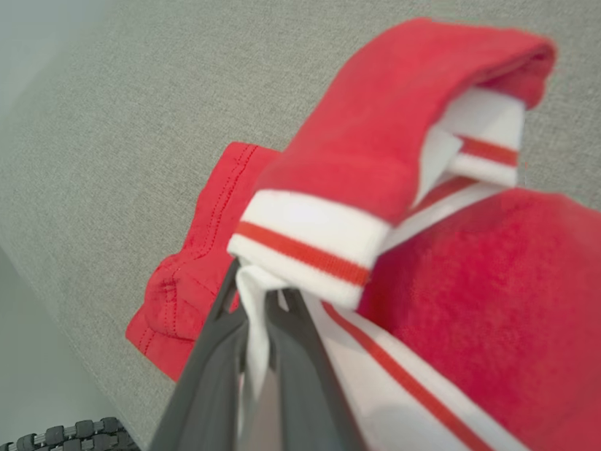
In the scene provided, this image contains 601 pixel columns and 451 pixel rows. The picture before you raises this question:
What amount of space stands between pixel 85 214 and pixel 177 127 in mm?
88

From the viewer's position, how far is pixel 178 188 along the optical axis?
8.41 inches

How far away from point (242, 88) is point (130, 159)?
8.9 cm

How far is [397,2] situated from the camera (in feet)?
0.71

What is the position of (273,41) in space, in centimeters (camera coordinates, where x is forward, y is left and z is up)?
(23.8, 1.8, 11.5)

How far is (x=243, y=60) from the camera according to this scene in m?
0.24

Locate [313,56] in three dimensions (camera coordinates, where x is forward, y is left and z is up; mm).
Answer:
(219, -7, 96)

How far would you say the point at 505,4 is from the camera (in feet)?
0.63

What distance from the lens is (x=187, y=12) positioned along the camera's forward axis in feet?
0.97

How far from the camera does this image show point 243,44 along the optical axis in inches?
9.77

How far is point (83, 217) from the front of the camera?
0.23 meters

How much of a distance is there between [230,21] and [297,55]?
77 mm

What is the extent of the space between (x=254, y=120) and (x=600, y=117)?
15.3 cm

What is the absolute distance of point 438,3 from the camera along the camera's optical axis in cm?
20.7

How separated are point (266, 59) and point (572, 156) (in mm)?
167

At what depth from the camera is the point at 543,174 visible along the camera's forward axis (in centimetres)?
14.8

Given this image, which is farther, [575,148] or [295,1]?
[295,1]

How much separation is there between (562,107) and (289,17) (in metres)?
0.16

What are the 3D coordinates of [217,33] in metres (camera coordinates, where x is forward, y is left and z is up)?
(0.264, 0.060, 0.137)
